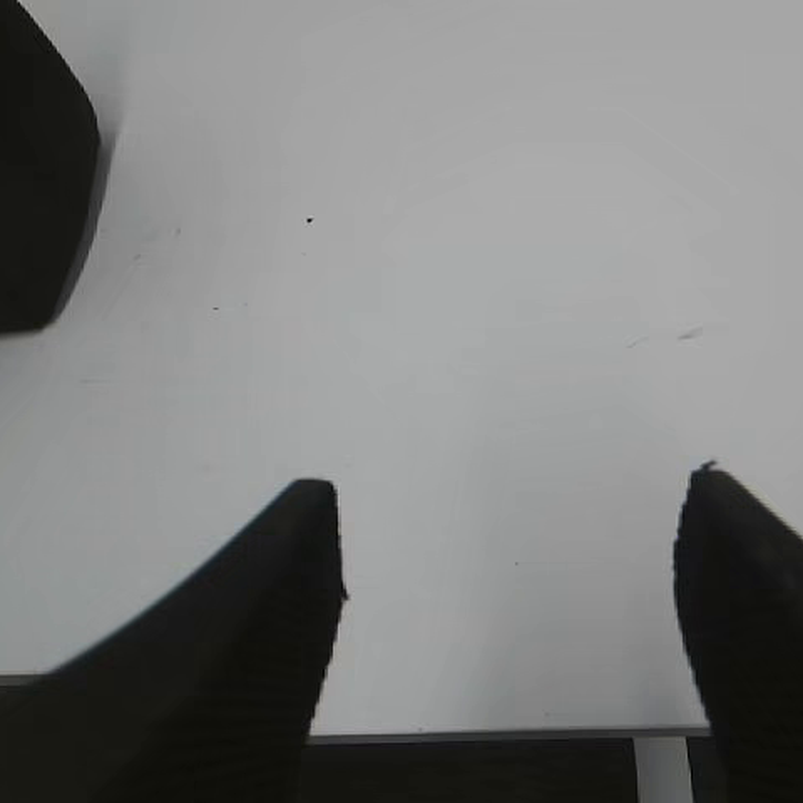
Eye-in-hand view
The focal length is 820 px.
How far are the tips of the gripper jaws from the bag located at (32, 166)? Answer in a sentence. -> The distance separating the bag located at (32, 166) from the fingertips is 38.9 cm.
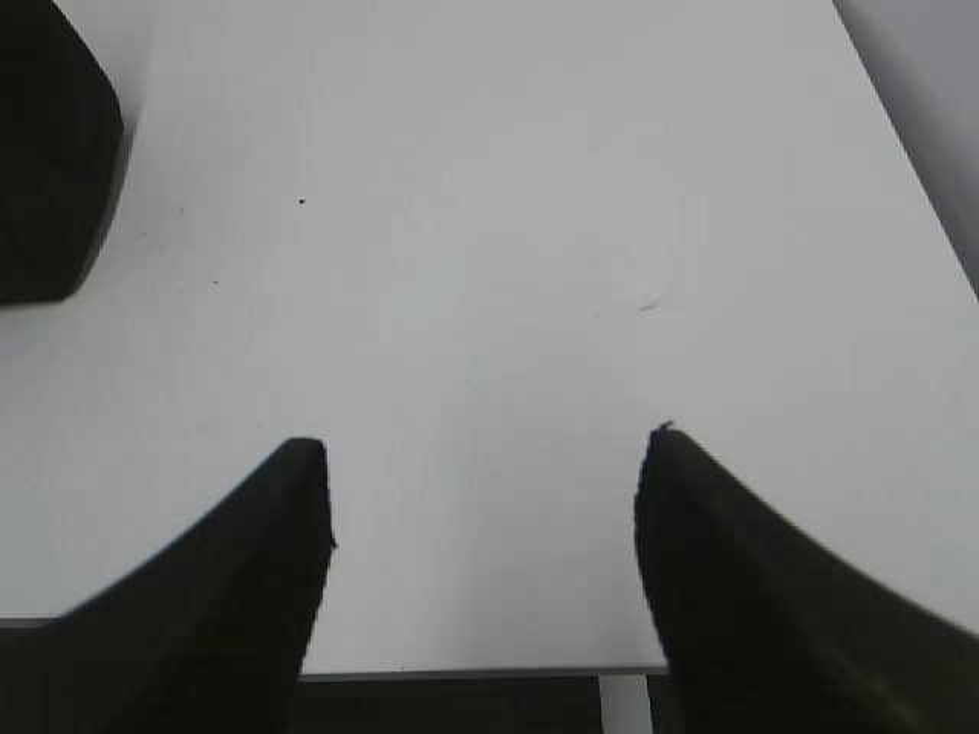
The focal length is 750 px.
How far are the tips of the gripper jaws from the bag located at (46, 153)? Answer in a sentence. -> The distance separating the bag located at (46, 153) from the fingertips is 38.2 cm.
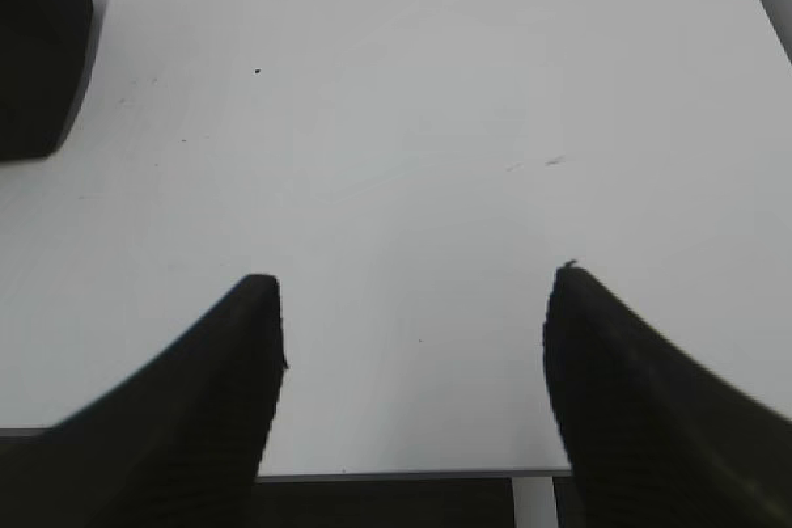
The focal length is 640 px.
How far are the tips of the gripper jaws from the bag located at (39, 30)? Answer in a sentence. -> The distance separating the bag located at (39, 30) from the fingertips is 38.7 cm.
